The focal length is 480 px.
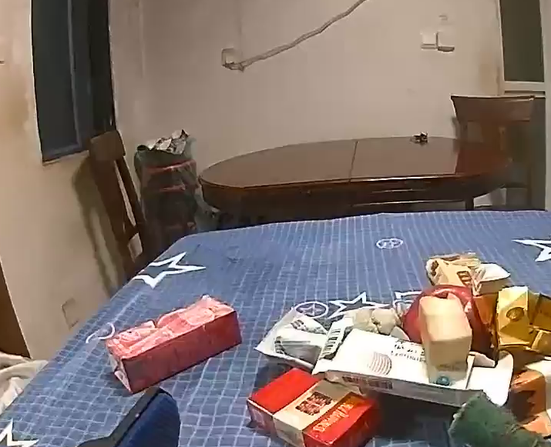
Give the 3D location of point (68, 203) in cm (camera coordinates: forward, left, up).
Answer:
(180.3, 85.2, 9.1)

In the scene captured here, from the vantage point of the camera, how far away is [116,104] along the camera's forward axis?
2401 mm

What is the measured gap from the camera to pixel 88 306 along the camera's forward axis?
1.88 metres

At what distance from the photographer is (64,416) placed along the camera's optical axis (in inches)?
14.62

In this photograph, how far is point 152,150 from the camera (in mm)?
2255

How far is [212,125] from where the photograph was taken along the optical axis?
2463mm

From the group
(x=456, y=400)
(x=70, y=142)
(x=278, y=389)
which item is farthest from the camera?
(x=70, y=142)

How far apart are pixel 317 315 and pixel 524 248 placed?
1.107ft

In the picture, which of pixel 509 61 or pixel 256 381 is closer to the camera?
pixel 256 381

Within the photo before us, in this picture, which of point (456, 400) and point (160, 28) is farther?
point (160, 28)

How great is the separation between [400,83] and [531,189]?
2.755ft

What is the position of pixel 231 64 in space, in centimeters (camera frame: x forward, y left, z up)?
(236.0, 25.0, 82.2)

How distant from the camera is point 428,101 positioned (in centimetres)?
221.0

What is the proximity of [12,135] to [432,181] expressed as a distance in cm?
136.5

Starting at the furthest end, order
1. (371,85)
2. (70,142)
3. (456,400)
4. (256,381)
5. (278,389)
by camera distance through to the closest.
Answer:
(371,85) → (70,142) → (256,381) → (278,389) → (456,400)

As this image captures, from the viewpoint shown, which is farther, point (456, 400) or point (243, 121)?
point (243, 121)

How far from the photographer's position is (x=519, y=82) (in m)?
2.14

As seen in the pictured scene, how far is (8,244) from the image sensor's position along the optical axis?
1.41 metres

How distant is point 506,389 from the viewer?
28.2 centimetres

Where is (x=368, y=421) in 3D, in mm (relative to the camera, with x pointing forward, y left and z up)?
(305, -62, -138)

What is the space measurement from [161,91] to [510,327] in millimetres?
2435

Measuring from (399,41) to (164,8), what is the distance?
1.26m

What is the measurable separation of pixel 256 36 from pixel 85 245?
1.30m
